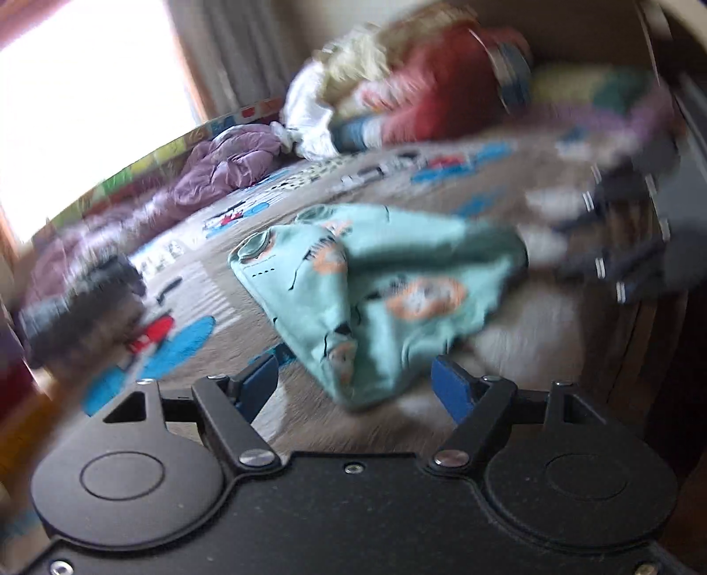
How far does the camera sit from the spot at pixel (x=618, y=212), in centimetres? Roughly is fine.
19

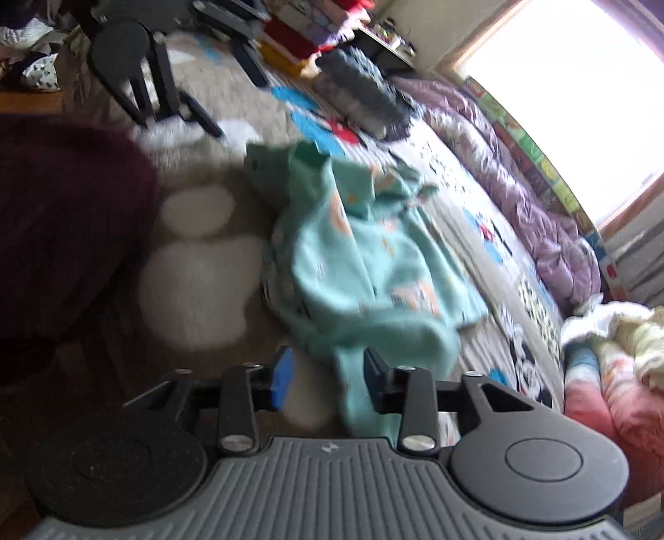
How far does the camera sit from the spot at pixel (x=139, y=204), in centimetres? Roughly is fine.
20

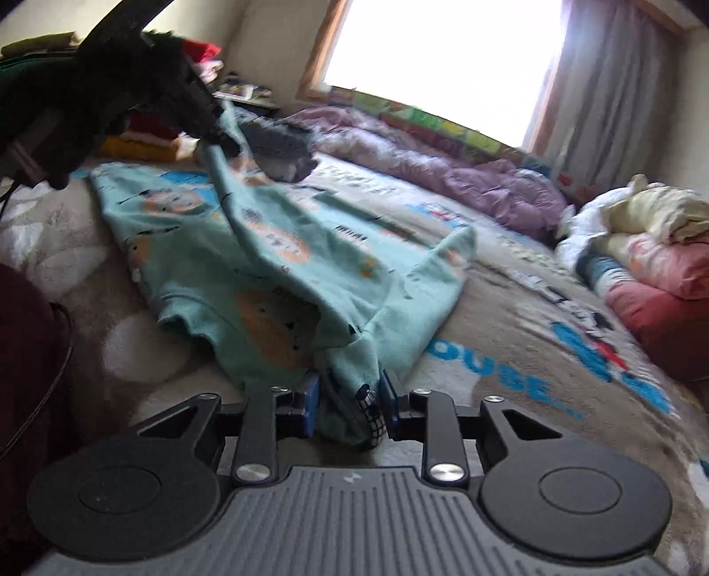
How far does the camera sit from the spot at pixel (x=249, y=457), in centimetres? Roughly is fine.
6

